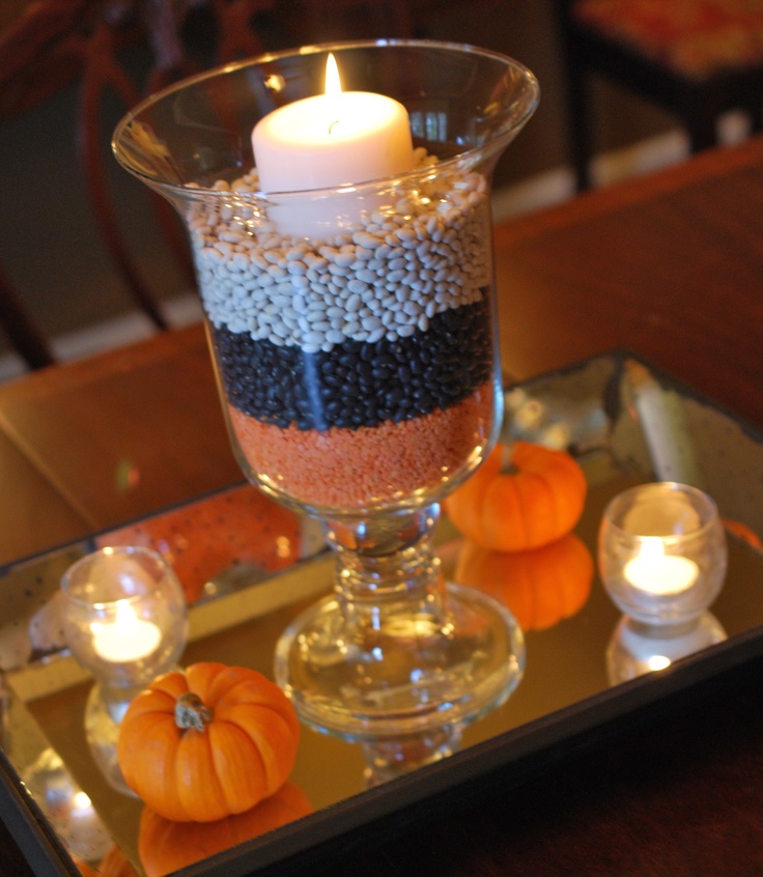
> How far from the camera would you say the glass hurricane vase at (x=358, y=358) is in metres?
It's 0.783 m away.
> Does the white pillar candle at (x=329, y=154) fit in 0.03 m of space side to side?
nope
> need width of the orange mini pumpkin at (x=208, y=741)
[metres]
Just about 0.081 m.
